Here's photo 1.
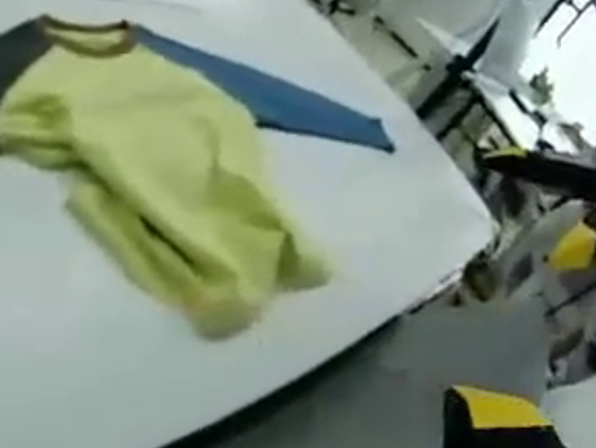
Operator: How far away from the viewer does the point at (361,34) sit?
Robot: 422.0 centimetres.
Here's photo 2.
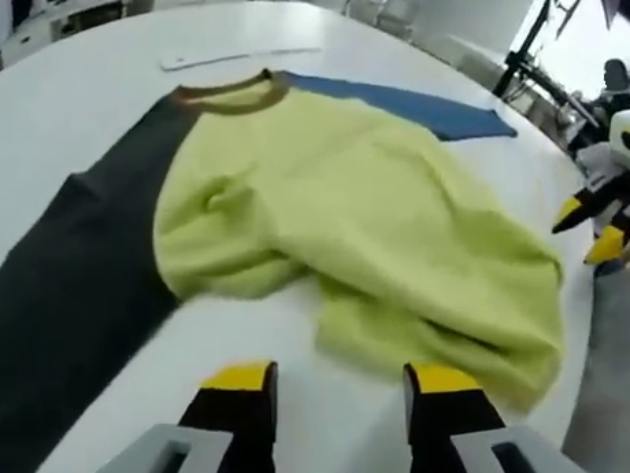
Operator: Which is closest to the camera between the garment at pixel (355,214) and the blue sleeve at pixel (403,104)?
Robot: The garment.
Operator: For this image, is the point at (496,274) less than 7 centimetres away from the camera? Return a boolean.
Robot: False
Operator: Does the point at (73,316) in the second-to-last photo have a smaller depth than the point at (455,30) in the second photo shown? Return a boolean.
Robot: True
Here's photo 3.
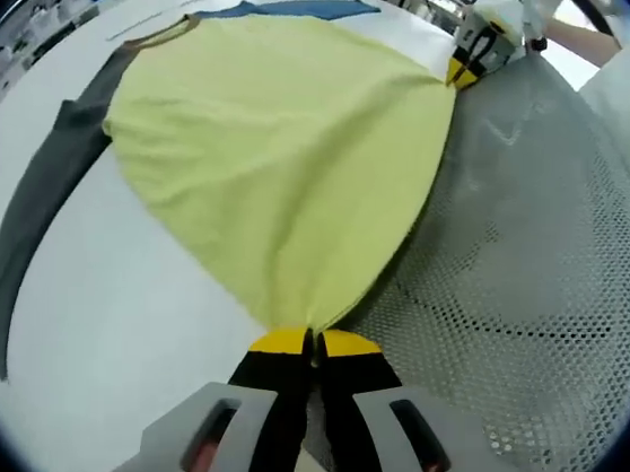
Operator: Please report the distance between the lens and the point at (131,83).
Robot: 15.9 centimetres.
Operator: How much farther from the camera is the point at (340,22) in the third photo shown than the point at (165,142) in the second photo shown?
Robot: 7.5 centimetres.
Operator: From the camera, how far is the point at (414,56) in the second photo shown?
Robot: 61.4 centimetres.
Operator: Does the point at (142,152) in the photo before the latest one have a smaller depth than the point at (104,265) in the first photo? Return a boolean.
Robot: True
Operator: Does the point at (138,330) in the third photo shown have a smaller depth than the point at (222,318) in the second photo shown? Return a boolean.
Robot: True
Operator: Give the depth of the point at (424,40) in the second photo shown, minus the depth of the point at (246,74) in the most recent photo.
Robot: 363.7 centimetres.
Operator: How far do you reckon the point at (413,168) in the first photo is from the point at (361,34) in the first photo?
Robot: 396.4 centimetres.
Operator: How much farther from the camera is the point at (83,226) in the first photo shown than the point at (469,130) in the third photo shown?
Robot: 8.4 centimetres.
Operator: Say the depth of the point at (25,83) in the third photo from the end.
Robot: 34.5 centimetres.
